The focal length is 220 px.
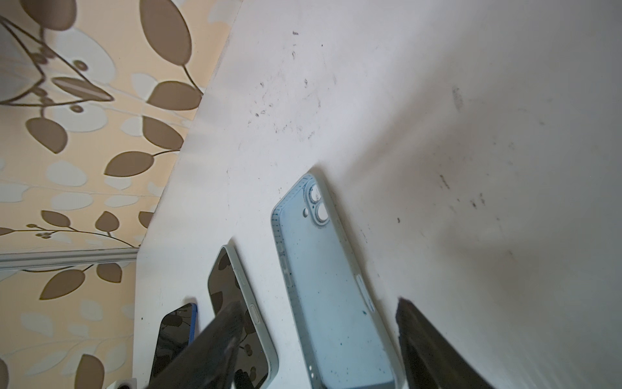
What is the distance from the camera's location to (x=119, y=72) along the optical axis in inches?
15.66

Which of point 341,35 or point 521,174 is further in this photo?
point 341,35

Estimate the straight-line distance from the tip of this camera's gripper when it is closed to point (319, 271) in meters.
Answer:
0.084

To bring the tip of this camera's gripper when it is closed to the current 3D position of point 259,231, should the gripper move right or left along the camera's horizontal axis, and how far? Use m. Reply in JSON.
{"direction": "left", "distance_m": 0.065}

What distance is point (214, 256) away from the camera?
32.3 cm

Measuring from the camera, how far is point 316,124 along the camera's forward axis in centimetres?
20.4

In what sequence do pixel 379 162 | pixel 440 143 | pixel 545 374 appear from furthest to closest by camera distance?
pixel 379 162 > pixel 440 143 > pixel 545 374

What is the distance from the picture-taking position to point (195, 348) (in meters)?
0.069

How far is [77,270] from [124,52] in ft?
2.325

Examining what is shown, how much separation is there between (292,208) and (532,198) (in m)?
0.166

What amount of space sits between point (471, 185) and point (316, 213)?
0.371ft

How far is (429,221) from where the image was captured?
127 millimetres

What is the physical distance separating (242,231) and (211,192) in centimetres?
12.6

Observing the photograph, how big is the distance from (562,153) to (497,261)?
52mm

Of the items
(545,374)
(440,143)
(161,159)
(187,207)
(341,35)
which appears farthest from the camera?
(161,159)

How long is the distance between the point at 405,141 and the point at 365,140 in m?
0.031

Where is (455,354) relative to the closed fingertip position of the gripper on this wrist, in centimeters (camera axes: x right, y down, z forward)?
(4.2, -0.3, -2.8)

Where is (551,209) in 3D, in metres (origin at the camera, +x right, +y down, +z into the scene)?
(0.102, 0.008, 0.094)

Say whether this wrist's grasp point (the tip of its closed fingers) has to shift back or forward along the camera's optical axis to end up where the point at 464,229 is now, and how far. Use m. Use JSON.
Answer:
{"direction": "forward", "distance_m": 0.020}

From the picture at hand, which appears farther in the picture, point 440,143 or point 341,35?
point 341,35

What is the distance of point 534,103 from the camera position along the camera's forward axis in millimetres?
102

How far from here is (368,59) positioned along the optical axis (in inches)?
6.77

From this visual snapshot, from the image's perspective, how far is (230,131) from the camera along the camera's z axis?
13.26 inches

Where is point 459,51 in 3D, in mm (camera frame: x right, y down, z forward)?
(84, -76, 128)

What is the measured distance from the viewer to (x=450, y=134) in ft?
0.411

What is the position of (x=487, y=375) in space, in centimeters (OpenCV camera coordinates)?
(8.0, 8.1, 10.2)

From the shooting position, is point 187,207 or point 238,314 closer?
point 238,314
